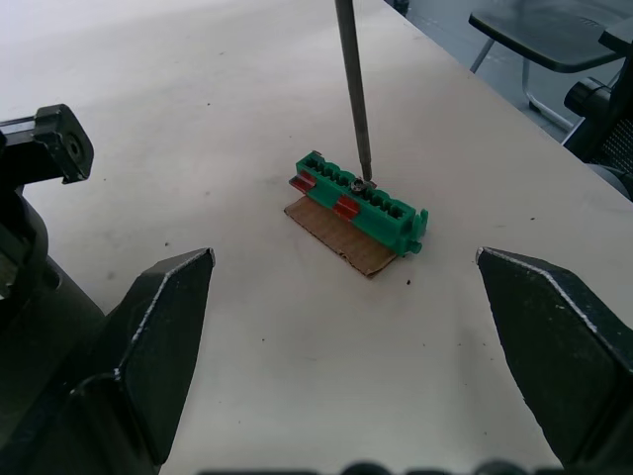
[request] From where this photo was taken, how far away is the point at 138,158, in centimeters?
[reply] 16.9 cm
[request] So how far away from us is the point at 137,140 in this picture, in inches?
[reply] 7.0 in
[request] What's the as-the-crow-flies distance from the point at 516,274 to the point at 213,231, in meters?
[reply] 0.097 m
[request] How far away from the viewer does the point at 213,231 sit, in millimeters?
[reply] 138 mm
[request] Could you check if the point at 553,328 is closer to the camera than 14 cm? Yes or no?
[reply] Yes
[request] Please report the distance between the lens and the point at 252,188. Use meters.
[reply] 0.151 m
